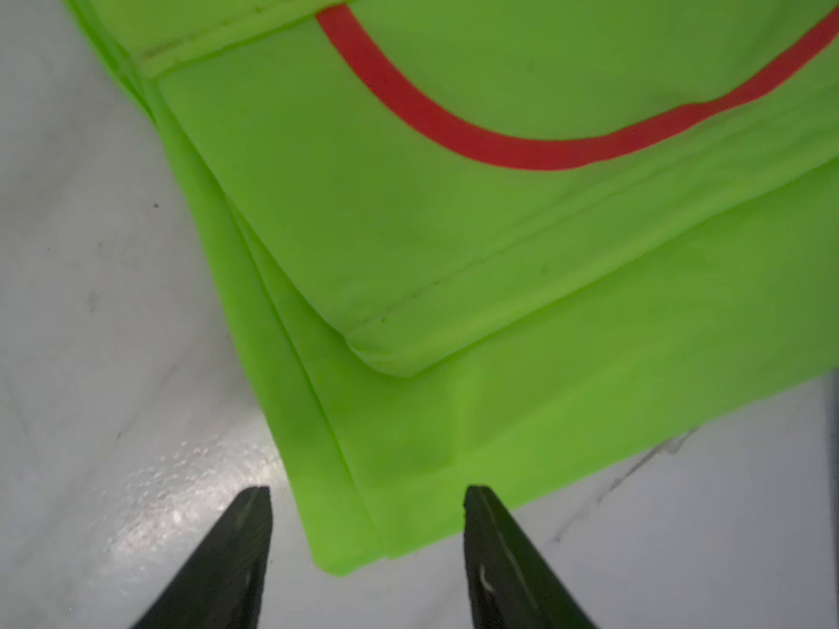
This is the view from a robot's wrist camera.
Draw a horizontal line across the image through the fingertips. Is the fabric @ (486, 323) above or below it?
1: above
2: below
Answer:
1
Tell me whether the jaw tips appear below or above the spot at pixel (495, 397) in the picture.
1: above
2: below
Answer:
2
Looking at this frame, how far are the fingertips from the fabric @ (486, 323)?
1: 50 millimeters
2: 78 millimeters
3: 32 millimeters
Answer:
1
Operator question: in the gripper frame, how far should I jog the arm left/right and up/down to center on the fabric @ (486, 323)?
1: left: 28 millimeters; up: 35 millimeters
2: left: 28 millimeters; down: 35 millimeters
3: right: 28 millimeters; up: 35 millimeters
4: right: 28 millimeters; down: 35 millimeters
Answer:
3
